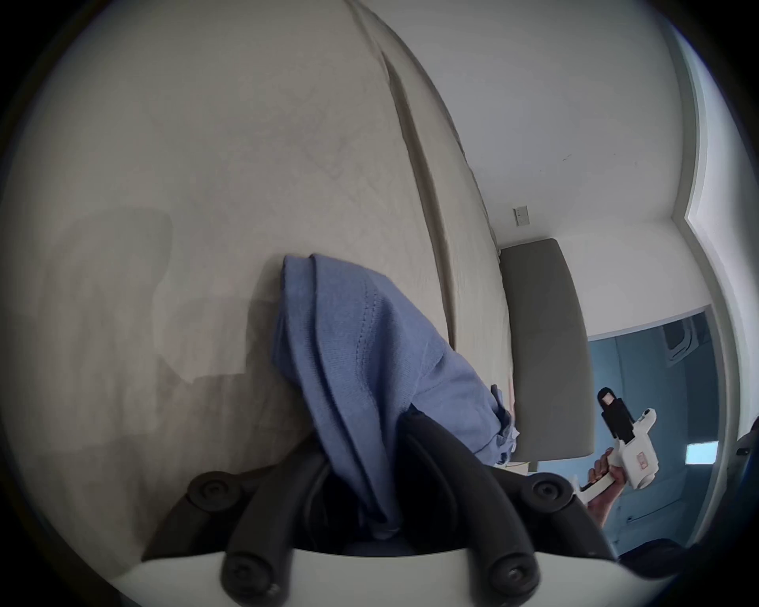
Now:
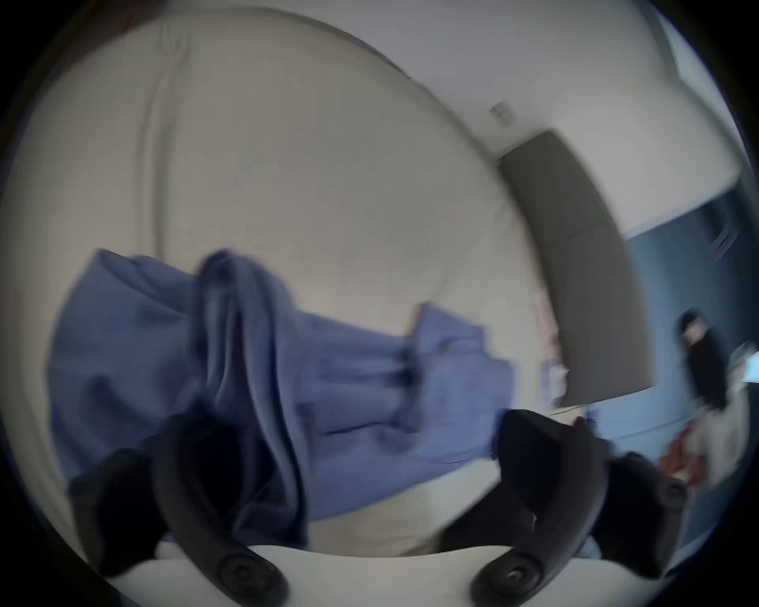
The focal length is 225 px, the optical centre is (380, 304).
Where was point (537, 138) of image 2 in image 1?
[539, 242]
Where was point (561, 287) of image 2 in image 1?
[524, 369]
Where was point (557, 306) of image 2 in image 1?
[517, 383]
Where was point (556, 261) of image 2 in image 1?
[525, 347]
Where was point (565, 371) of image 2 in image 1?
[514, 435]
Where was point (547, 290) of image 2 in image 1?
[512, 368]
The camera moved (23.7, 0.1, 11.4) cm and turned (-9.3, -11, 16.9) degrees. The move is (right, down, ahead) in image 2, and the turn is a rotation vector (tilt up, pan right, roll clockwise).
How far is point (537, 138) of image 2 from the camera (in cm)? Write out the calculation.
Match in image 1: (539, 242)
Lens distortion: too large to triangulate
Estimated depth ~ 92.6 cm
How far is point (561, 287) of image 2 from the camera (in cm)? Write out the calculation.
Match in image 1: (524, 369)
Lens distortion: too large to triangulate
Estimated depth ~ 81.0 cm
